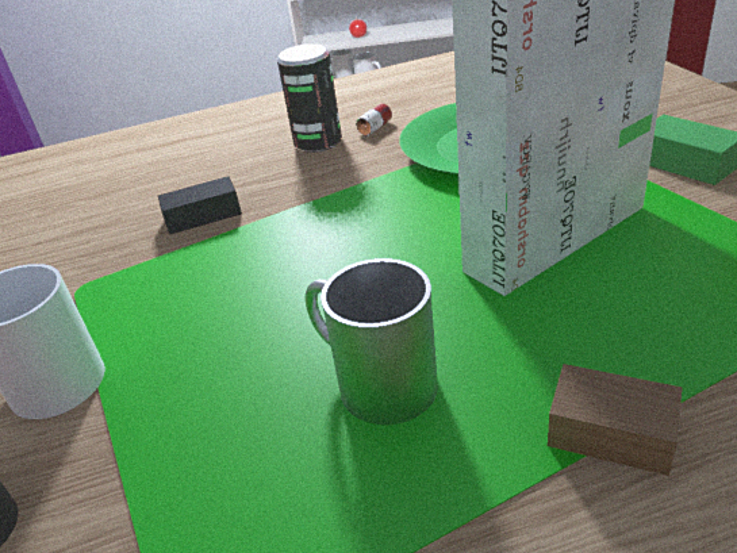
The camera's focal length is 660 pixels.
Operator: Find the depth of the spot at pixel [565, 188]. In metres, please.
Robot: about 0.566 metres
Operator: Estimate the camera's range to the box near [199, 204]. In metres, please.
Robot: about 0.728 metres
Operator: Find the depth of the mug near [33, 345]. In metres, please.
Robot: about 0.484 metres
Operator: Need to know if the spot at pixel [400, 509] is further from the camera than the spot at pixel [62, 398].
Robot: no
Operator: am i right that the spot at pixel [30, 349] is further from camera than the spot at pixel [514, 262]
Robot: no
Operator: How distant is the spot at pixel [62, 398] from the mug near [33, 345]? In metres, please.
Robot: about 0.057 metres
